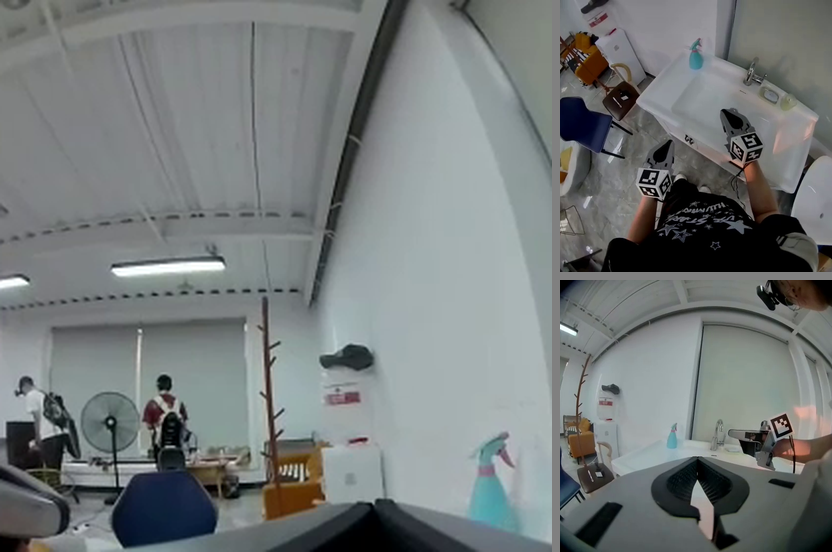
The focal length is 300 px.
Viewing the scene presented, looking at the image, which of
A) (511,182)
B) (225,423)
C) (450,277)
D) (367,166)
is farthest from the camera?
(225,423)

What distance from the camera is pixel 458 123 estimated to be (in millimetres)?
726

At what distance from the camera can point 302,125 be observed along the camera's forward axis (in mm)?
2168

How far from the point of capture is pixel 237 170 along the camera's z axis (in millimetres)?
2630

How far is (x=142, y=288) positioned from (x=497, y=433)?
5.067 metres

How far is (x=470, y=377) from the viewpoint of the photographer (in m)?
0.575

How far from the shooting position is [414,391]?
35.17 inches

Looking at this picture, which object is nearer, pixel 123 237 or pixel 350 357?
pixel 350 357

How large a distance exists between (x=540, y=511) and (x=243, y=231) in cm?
310.0

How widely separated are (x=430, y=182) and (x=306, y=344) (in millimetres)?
3953

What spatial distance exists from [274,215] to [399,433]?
2.551 m

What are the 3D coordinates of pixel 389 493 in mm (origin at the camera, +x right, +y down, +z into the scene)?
(474, 1013, 1073)

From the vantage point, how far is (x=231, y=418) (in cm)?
428.3

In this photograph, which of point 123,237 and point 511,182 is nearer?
point 511,182

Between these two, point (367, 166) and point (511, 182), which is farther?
point (367, 166)

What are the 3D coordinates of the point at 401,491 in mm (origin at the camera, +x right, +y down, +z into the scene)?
(469, 887, 936)

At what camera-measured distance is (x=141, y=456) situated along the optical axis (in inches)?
167.90

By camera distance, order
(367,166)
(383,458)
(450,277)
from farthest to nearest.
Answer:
(367,166)
(383,458)
(450,277)

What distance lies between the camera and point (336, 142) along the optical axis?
2.019 metres

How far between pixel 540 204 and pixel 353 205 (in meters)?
1.693

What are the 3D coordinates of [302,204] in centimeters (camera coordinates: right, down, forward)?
(24.0, -70.4, 301.1)

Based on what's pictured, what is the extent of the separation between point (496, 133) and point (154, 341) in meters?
5.113

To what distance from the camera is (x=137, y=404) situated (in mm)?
4523
